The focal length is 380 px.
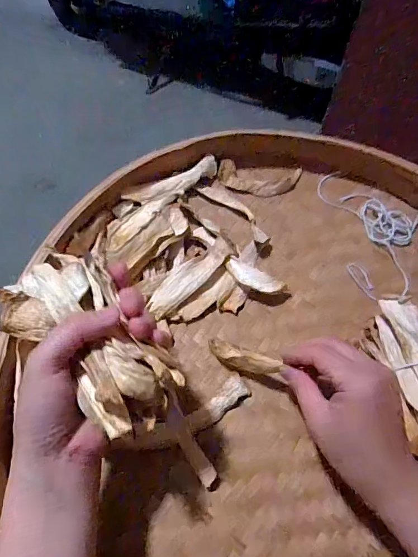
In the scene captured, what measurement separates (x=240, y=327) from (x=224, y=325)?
17 millimetres

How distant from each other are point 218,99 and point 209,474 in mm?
1517

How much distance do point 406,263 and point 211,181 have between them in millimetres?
248

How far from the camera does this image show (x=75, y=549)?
235 millimetres

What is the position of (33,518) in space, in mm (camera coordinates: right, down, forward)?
(-106, 144, 227)

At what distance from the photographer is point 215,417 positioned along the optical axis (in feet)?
1.135

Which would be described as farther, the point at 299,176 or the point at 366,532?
the point at 299,176

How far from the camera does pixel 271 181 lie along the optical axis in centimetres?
46.8

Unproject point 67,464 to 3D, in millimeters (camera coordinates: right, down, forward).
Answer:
(-88, 116, 235)

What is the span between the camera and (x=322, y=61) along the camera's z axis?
1.311 metres

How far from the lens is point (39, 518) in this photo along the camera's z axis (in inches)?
8.95

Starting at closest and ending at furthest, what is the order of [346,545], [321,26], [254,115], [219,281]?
1. [346,545]
2. [219,281]
3. [321,26]
4. [254,115]

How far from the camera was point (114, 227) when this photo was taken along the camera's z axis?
0.408m

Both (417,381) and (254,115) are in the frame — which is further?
(254,115)

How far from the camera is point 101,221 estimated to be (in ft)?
1.381

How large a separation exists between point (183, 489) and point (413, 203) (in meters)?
0.397

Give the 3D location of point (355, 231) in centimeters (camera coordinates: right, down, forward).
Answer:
(17.4, -5.6, 44.8)

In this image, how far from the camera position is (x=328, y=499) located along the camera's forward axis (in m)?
0.328

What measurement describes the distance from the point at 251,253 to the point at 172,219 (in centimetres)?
9.7

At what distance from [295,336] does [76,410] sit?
237mm

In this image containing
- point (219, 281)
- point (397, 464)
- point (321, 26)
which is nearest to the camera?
point (397, 464)

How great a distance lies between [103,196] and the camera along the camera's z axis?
41.9 cm

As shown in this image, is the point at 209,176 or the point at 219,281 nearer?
the point at 219,281
